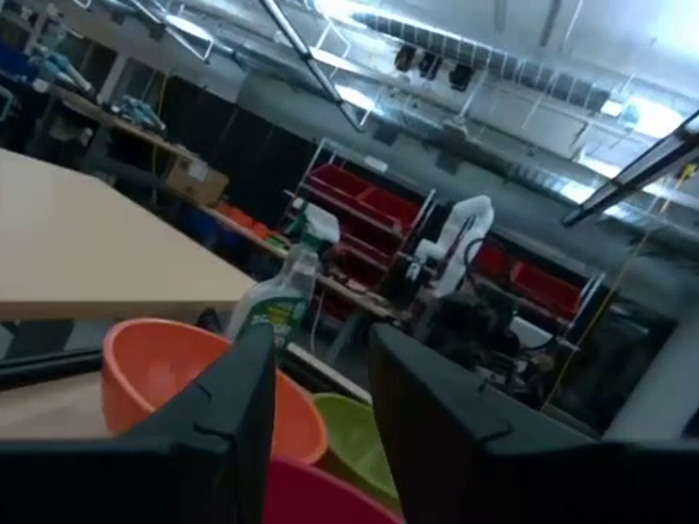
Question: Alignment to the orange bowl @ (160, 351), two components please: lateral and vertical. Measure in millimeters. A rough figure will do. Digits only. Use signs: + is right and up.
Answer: (-146, -198)

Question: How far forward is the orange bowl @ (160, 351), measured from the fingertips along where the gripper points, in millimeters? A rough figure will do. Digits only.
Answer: 338

